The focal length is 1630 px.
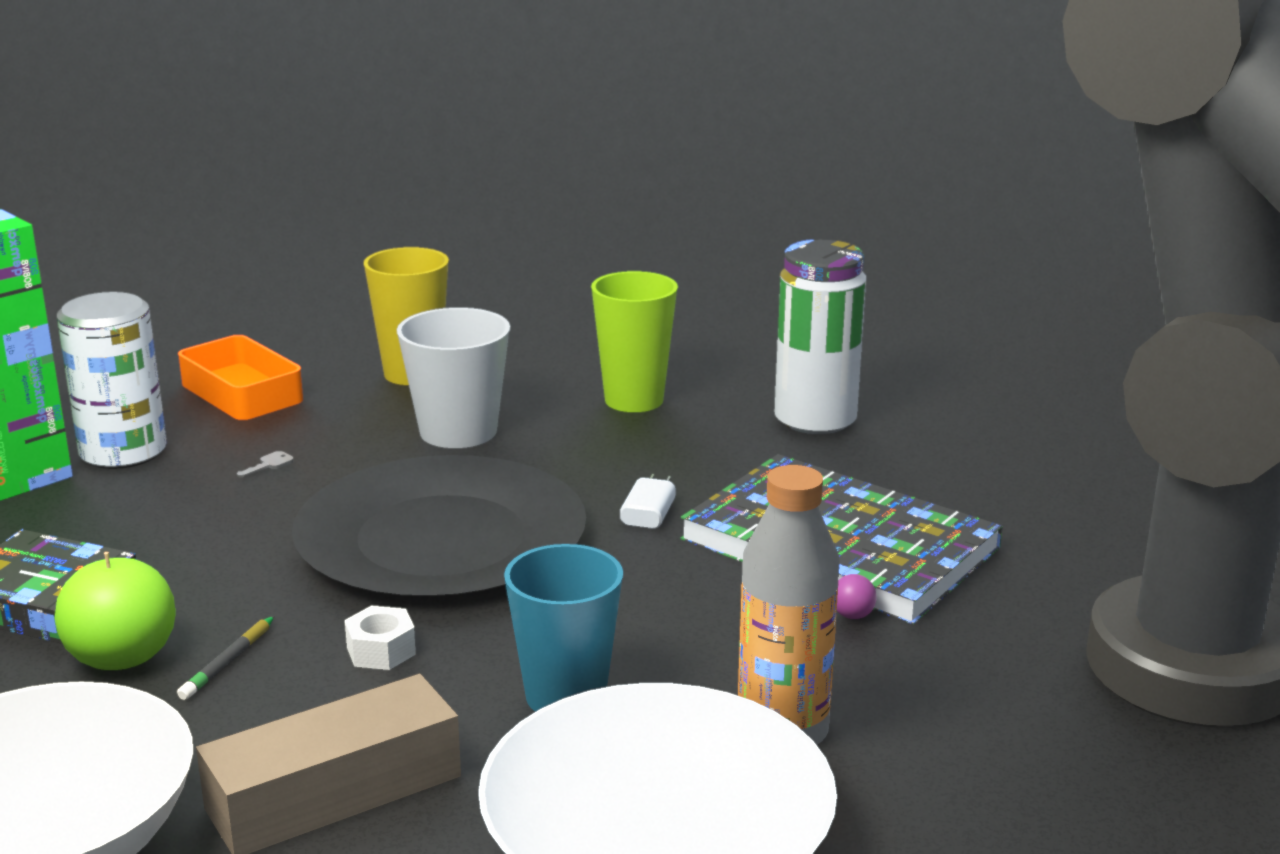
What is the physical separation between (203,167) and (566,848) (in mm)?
1349

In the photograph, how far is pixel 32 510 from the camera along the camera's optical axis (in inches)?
46.71

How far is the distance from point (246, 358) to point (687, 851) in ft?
2.424

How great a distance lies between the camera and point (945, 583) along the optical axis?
108.3 cm

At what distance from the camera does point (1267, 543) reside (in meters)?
0.931

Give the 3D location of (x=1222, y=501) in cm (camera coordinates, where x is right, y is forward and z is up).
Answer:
(32.7, 91.6, -4.2)

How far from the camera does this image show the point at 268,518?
3.861ft

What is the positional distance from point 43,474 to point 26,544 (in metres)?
0.139

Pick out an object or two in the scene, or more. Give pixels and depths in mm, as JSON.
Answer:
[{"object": "key", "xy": [269, 462], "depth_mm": 1251}, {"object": "pen", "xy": [224, 659], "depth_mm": 999}]

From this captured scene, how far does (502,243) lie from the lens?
5.679ft

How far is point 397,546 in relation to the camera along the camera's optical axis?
1.132 metres

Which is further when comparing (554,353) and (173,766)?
(554,353)

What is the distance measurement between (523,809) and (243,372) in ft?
2.191

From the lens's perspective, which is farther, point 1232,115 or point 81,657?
point 81,657

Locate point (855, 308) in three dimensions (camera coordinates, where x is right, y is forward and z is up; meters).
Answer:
(0.167, 1.267, 0.092)

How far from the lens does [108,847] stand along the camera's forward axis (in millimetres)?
780

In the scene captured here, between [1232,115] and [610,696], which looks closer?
[1232,115]

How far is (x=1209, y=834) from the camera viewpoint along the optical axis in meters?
0.865
